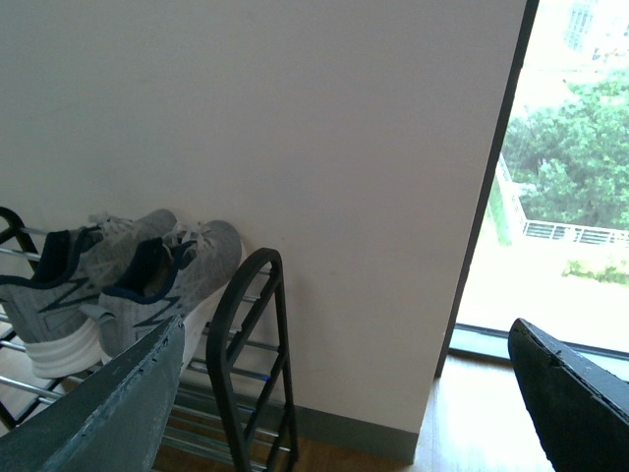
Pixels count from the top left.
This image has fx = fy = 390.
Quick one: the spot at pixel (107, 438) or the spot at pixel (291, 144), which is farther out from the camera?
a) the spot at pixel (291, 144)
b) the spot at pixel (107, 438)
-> a
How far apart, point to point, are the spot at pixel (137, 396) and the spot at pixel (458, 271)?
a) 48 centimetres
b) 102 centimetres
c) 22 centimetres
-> a
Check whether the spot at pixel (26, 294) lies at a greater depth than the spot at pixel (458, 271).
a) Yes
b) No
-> b
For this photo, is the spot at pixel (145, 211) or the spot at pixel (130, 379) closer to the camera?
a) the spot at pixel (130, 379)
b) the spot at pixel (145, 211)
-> a
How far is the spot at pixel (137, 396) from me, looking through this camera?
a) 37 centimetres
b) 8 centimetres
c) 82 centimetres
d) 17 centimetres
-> b
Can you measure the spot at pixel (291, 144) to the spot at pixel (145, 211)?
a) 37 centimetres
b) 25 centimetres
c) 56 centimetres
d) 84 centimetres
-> b
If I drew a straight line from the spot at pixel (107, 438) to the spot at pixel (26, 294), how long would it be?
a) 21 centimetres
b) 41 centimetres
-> b
